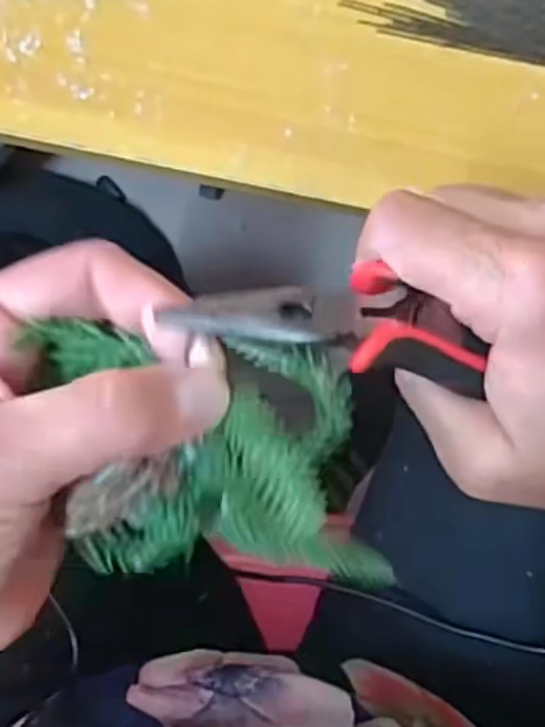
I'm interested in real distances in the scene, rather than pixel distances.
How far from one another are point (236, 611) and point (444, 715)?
0.578ft

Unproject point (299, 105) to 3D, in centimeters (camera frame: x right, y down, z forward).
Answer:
(1.1, -10.0, 33.4)

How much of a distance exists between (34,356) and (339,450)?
0.082m

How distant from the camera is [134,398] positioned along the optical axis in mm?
185

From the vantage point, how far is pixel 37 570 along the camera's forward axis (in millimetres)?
212

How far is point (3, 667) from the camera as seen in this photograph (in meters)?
0.392

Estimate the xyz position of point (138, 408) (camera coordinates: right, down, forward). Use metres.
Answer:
(-0.030, 0.011, 0.186)

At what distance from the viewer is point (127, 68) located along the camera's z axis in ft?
1.109

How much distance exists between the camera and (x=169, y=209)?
2.741ft

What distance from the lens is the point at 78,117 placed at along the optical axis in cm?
33.5

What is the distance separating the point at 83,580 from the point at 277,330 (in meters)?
0.292

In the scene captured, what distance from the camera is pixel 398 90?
0.333m

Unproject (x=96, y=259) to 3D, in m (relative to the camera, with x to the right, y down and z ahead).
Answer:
(-0.044, -0.025, 0.208)

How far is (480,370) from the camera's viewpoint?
0.212m

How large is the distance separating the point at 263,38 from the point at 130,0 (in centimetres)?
5.4

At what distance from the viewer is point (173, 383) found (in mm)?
191
